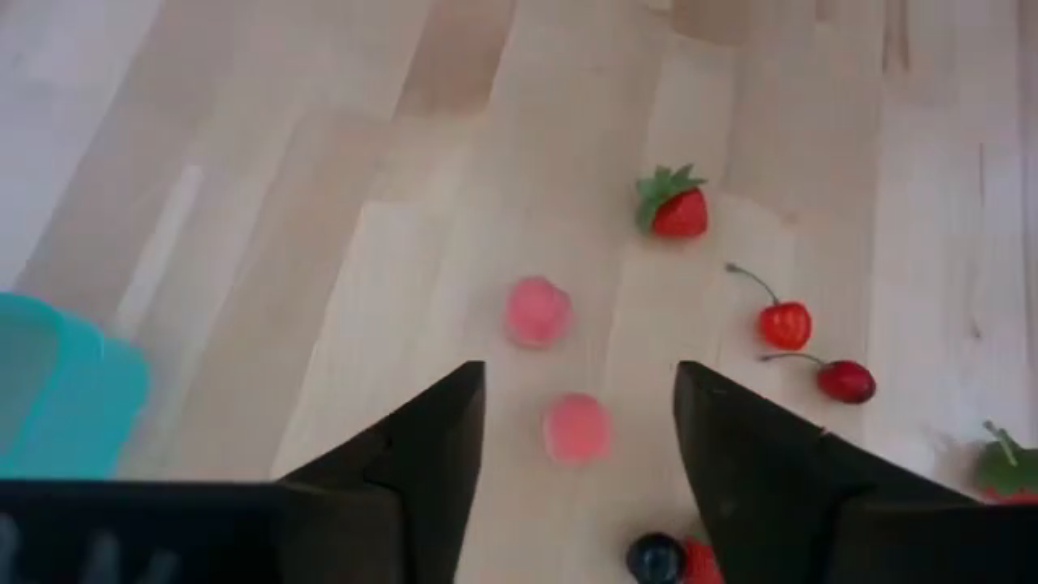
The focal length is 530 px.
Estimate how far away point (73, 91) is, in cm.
27.0
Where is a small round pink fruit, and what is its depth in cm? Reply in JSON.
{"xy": [539, 309], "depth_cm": 24.3}
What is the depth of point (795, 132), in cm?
31.6
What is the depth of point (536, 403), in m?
0.26
